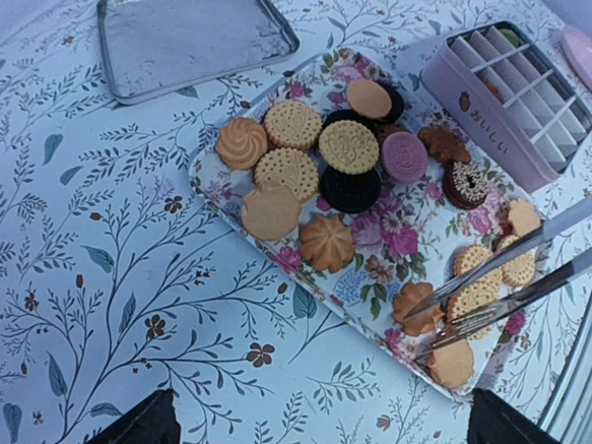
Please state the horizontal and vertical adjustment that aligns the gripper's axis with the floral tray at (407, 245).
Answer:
right: 67 millimeters, down: 33 millimeters
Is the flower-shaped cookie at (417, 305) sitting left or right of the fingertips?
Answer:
right
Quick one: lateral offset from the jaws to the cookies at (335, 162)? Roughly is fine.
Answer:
right: 9 millimeters
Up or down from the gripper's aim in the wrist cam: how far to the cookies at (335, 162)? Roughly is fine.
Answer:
up: 30 millimeters
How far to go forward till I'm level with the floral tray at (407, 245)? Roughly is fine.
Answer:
about 180 millimeters
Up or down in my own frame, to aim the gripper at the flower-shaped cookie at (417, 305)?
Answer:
down
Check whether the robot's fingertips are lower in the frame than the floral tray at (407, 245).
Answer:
yes
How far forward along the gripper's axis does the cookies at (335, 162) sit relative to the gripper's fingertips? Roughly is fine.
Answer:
about 191 millimeters
